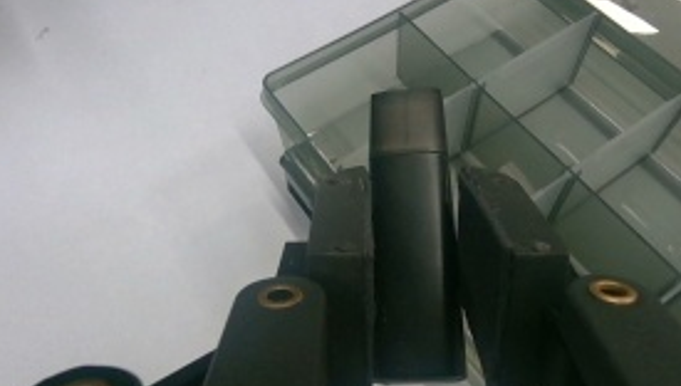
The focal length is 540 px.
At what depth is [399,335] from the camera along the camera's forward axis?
89 mm

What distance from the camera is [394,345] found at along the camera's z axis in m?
0.089

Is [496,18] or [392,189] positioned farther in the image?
[496,18]

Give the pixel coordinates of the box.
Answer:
[669,139]

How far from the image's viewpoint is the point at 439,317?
0.088m

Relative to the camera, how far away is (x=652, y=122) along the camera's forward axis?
186 mm

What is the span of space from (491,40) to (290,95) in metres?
0.112

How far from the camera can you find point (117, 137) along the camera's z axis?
0.821ft

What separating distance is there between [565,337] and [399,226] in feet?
0.114

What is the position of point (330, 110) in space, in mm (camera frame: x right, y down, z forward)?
(-4, -34, 227)

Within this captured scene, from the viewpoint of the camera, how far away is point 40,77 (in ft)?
0.900

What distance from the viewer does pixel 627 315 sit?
0.213ft

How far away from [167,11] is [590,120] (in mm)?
220

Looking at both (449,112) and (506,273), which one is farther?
(449,112)

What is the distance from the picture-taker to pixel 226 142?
0.244 metres

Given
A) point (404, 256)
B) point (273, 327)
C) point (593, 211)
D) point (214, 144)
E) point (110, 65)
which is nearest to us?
point (273, 327)

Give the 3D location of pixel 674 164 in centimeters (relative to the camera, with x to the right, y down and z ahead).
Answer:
(14.0, -1.2, 21.6)

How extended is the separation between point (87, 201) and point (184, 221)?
0.044 meters
